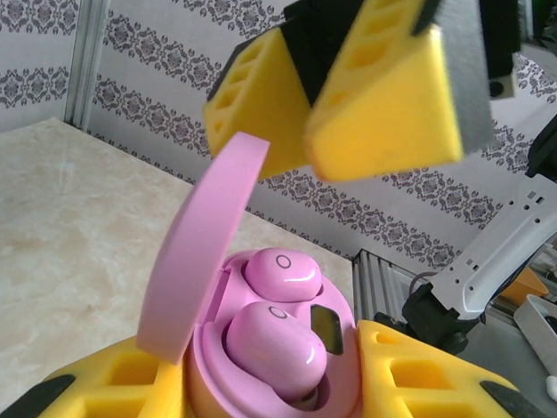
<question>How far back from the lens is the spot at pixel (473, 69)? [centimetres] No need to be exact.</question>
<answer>Approximately 10 centimetres</answer>
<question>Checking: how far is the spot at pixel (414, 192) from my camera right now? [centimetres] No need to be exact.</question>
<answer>Approximately 75 centimetres</answer>
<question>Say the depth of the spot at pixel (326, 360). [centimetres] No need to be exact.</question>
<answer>Approximately 7 centimetres</answer>
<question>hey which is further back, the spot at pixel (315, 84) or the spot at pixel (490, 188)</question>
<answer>The spot at pixel (490, 188)</answer>
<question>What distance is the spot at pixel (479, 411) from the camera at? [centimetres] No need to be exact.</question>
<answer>Approximately 5 centimetres</answer>
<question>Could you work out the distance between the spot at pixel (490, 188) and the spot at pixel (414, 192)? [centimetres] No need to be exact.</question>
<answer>Approximately 15 centimetres</answer>
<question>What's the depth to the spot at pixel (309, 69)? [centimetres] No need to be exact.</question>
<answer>Approximately 15 centimetres</answer>
